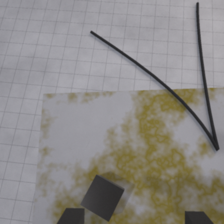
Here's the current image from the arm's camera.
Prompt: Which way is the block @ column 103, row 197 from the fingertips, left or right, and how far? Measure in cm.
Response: Left by 3.3 cm

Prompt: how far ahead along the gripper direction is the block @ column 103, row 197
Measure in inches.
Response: 4.8 in

